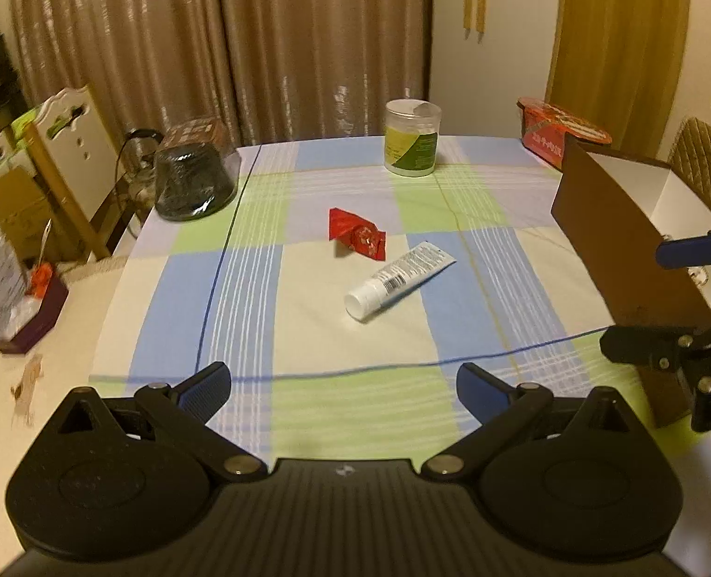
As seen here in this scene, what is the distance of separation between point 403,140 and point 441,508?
0.475 m

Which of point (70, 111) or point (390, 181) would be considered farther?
point (70, 111)

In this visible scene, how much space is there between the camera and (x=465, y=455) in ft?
0.211

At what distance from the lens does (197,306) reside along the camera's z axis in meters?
0.331

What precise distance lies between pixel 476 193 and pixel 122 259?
2.758 feet

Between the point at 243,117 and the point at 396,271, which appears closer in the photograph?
the point at 396,271

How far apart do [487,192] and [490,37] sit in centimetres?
62.9

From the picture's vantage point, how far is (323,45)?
1134 mm

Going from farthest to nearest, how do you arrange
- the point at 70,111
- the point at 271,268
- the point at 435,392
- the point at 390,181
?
1. the point at 70,111
2. the point at 390,181
3. the point at 271,268
4. the point at 435,392

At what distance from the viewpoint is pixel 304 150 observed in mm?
550

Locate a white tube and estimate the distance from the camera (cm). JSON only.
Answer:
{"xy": [396, 281], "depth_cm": 32.6}

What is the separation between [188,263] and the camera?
0.373m

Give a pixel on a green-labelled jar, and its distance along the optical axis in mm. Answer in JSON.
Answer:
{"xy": [412, 138], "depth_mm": 446}

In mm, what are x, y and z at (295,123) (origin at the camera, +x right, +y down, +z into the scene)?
(-254, -712, 1364)

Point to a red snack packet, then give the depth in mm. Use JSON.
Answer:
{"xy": [357, 233], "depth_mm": 368}

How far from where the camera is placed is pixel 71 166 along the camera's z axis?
0.688 metres

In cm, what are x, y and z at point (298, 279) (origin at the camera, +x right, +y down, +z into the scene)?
(-5.9, -0.9, 35.7)

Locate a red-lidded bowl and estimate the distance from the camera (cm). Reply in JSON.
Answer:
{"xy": [561, 129], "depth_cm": 46.1}

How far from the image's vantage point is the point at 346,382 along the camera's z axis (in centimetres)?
27.9

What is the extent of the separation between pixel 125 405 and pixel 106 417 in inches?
0.64

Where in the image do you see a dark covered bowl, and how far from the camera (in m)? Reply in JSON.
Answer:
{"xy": [195, 171], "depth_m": 0.397}

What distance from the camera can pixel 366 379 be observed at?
28.1cm
